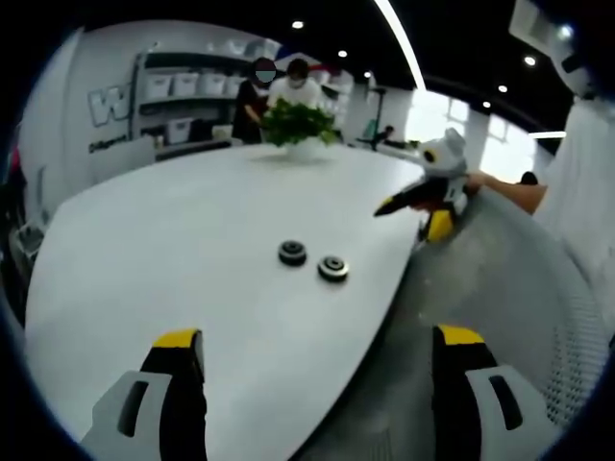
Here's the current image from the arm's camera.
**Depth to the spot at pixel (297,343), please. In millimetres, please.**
193 millimetres

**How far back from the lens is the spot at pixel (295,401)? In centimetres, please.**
13.8 centimetres

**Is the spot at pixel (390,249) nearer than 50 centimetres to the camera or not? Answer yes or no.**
yes

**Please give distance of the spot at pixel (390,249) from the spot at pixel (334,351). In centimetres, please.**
23.8 centimetres

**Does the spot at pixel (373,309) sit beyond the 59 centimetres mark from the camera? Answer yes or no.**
no

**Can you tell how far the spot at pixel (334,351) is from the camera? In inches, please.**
7.5 inches

